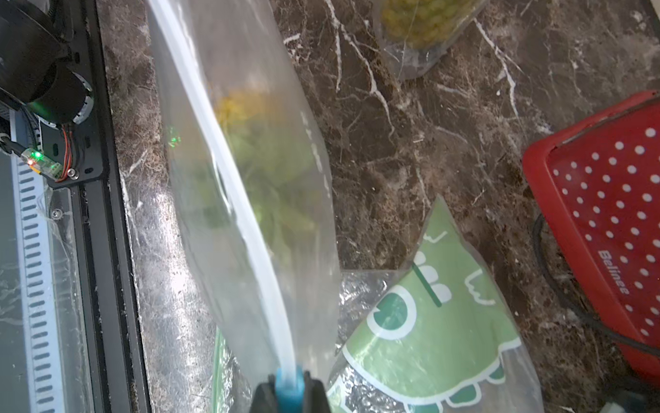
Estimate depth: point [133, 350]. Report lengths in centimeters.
Close to 34.0 centimeters.
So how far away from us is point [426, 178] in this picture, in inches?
About 16.2 inches.
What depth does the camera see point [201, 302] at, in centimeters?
The depth is 35.6 centimeters.
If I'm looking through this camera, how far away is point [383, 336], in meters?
It's 0.281 meters away.
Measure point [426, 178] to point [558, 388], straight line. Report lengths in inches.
About 9.9 inches apart.
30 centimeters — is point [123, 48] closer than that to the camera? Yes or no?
no
